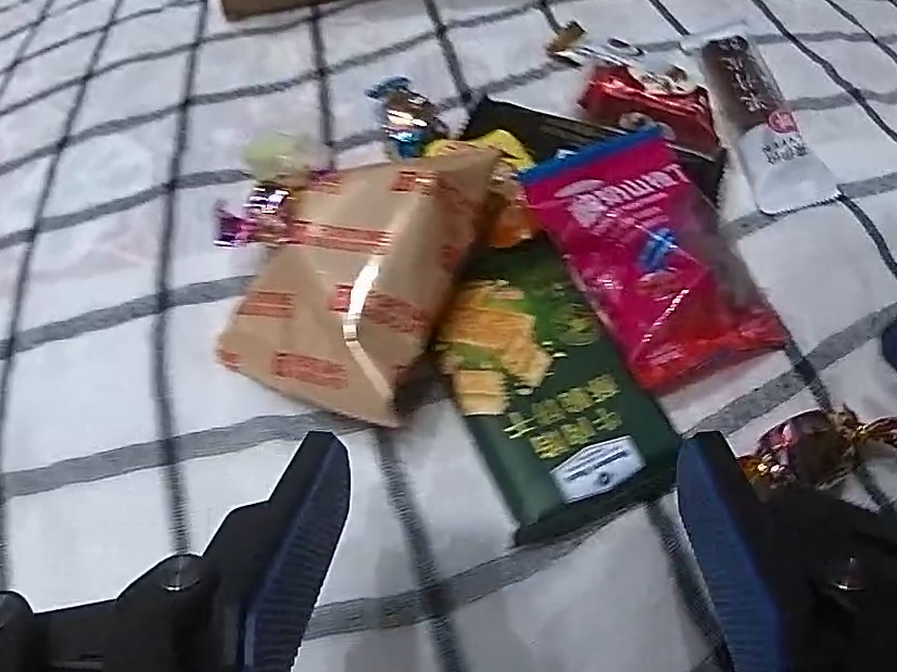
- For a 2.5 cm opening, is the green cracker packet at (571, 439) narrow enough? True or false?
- False
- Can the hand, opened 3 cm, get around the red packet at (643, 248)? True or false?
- False
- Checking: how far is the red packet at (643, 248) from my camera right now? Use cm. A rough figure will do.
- 18 cm
